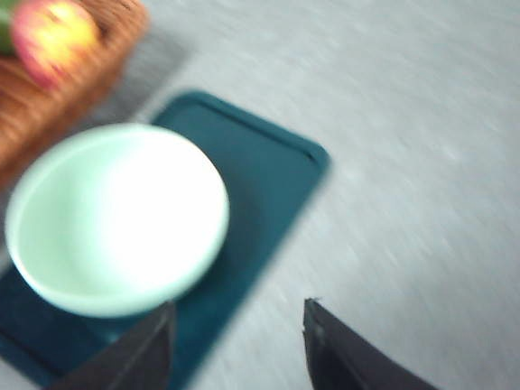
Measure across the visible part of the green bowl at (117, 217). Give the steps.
Physical size ≈ 13.5 cm
Edges: (14, 263), (220, 176)
Apparent size = √((220 - 14)² + (263 - 176)²) = 224 px
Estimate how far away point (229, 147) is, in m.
0.354
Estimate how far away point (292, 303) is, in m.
0.292
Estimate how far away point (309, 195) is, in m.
0.326
